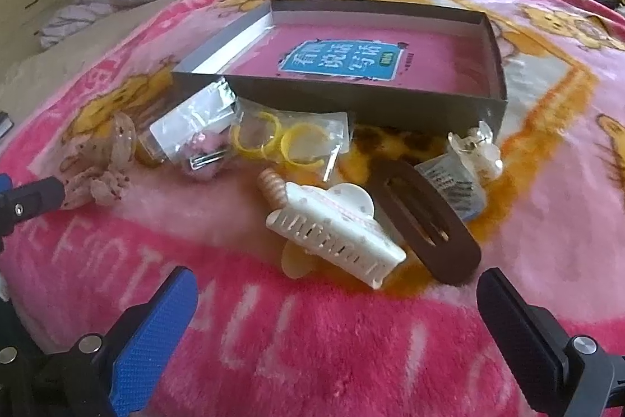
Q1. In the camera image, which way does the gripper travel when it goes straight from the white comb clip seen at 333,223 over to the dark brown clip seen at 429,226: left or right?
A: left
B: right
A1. B

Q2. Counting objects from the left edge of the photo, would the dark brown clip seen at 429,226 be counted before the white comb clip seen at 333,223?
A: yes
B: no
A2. B

